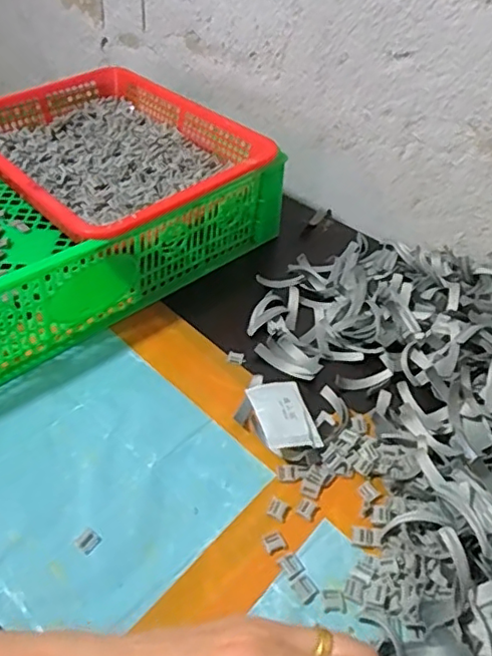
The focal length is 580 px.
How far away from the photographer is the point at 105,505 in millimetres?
406

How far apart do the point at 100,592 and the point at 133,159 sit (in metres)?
0.426

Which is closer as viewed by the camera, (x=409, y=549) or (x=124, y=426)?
(x=409, y=549)

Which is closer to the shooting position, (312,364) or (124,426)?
(124,426)

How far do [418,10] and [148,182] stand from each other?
310 mm

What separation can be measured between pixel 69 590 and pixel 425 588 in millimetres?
211

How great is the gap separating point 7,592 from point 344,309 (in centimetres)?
34.5

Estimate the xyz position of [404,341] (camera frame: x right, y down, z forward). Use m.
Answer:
(0.137, 0.010, 0.522)

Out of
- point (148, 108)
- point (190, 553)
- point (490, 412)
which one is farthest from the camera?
point (148, 108)

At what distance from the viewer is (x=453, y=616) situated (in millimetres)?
367

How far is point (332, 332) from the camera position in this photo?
0.537 meters

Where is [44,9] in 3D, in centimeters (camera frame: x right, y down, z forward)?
(-31.9, -50.3, 85.2)

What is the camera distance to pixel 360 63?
564 millimetres

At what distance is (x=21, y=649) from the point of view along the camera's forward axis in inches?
10.57

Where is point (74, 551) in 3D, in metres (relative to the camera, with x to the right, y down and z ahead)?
(-0.107, 0.136, 0.382)

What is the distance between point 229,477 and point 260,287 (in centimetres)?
19.9

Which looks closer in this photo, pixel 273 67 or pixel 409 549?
pixel 409 549

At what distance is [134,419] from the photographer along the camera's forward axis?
45.6 cm

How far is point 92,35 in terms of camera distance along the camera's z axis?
32.63 inches

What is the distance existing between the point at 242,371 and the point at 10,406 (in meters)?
0.185

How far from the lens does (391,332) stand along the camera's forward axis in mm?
529

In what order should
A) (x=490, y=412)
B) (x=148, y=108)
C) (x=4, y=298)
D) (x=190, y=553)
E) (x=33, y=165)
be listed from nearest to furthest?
1. (x=190, y=553)
2. (x=4, y=298)
3. (x=490, y=412)
4. (x=33, y=165)
5. (x=148, y=108)

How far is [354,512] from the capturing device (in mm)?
419
